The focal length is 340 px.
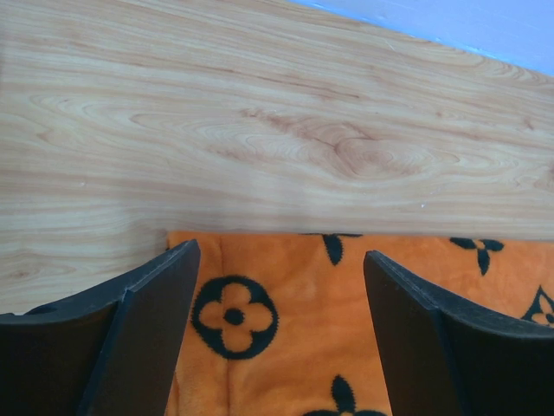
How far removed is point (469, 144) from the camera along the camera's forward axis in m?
0.368

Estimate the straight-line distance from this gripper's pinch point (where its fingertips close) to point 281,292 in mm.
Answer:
87

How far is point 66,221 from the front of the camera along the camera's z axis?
21.3 cm

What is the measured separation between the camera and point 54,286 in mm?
202

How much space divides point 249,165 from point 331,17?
19.4cm

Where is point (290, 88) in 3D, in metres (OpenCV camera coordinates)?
(0.007, -0.109, 0.301)

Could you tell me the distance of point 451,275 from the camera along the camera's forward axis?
28.5cm

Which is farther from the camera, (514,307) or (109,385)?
(514,307)

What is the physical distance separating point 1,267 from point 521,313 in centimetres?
40.0

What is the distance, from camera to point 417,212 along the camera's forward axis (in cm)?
31.7

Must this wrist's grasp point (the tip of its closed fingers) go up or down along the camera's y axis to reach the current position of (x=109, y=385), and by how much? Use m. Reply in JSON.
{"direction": "down", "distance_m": 0.021}

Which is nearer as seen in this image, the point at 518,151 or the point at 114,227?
the point at 114,227

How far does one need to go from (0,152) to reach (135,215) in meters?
0.089

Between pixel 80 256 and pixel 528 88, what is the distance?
0.537 meters

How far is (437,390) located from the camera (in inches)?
3.07

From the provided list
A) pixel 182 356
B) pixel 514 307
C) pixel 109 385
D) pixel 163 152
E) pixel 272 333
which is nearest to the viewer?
pixel 109 385

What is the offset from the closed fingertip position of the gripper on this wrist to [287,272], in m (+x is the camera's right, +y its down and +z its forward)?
(0.005, 0.024, 0.083)

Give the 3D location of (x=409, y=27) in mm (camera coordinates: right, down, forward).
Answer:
(141, -203, 370)

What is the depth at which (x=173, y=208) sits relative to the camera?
0.783ft

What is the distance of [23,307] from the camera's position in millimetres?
194

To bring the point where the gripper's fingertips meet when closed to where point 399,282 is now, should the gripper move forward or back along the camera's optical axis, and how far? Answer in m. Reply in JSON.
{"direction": "back", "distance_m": 0.045}

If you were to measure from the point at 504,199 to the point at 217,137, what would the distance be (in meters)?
0.313

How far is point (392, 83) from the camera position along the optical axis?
0.349 meters

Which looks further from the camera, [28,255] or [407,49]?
[407,49]

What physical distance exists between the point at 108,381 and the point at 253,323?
0.480 feet

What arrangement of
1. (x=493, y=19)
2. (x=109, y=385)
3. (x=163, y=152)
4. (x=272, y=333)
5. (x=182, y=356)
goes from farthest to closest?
(x=493, y=19) > (x=163, y=152) > (x=272, y=333) > (x=182, y=356) > (x=109, y=385)

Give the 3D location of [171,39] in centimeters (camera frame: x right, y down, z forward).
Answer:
(-9.0, -13.9, 27.2)
